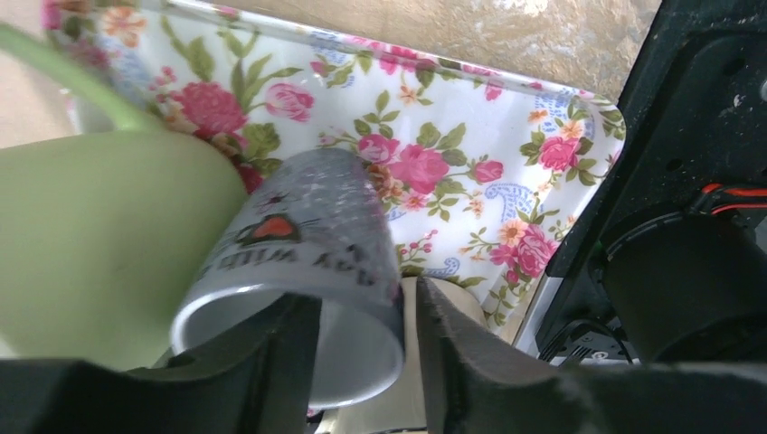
[request] Which side of the grey mug at x=299, y=231 is the green mug at x=99, y=235 not on, right or left?
[reply] right
[request] After rotating this photo by 360 degrees, is the grey mug at x=299, y=231 to the right or left of the green mug at x=99, y=235?
[reply] right
